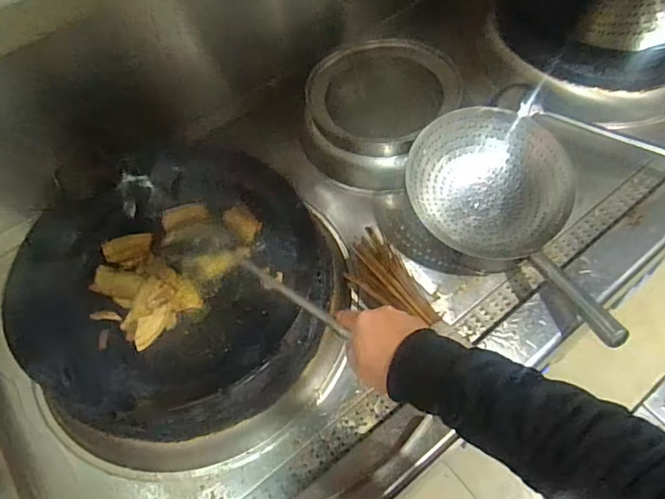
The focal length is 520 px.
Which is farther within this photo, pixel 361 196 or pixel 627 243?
pixel 361 196

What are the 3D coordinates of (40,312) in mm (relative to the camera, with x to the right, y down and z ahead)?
(-414, 89, 775)

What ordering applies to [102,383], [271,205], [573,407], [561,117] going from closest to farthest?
[573,407], [102,383], [271,205], [561,117]

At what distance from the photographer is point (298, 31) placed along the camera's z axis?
1265mm

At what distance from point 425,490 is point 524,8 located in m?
1.218

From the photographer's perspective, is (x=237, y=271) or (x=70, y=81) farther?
(x=70, y=81)

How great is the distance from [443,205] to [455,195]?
0.036 metres

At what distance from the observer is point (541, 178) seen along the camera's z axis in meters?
0.921

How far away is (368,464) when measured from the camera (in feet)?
2.290

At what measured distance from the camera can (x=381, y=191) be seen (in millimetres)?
1019

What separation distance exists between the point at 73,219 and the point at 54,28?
352mm

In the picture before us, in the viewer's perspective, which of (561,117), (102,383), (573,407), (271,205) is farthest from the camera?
(561,117)

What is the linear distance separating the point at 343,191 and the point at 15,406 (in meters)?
0.652

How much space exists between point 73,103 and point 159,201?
0.257m

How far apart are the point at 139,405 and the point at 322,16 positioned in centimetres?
94.4

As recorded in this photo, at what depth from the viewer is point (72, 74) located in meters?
0.977

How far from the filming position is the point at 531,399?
0.418 m

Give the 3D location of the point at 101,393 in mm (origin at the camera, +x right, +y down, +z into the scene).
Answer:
(-319, 199, 748)

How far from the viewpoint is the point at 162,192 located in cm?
94.4

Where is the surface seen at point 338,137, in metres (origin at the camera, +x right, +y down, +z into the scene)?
(0.013, -0.222, 1.029)

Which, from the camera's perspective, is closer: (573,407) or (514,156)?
(573,407)

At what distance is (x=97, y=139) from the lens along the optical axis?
104.6cm

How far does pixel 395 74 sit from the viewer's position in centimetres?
111.0
